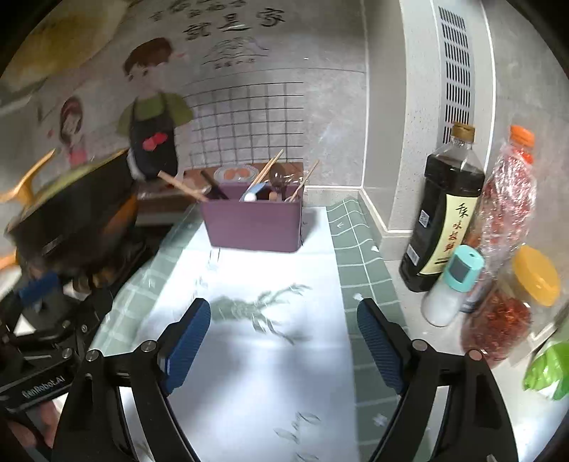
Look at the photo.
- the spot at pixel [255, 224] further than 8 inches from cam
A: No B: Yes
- B
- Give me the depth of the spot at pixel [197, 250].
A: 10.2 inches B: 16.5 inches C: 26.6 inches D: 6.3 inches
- B
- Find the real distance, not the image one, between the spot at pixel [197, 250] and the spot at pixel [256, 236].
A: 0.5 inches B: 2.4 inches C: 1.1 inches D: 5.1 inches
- D
